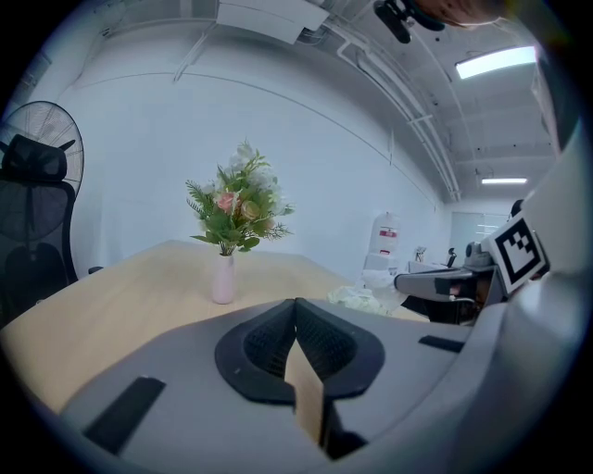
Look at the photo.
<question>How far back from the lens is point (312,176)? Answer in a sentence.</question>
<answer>I'd say 1.13 meters.</answer>
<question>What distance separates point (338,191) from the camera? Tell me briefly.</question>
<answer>Approximately 1.25 meters.</answer>
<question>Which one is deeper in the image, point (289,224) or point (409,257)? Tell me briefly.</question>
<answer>Probably point (409,257).</answer>
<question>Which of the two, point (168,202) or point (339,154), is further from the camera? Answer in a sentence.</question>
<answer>Point (339,154) is more distant.</answer>
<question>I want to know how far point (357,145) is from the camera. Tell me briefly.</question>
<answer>About 1.31 meters from the camera.</answer>
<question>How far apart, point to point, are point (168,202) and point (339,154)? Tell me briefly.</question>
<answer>About 1.49 meters apart.</answer>
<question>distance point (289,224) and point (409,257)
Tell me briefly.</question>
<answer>Roughly 2.30 meters.</answer>
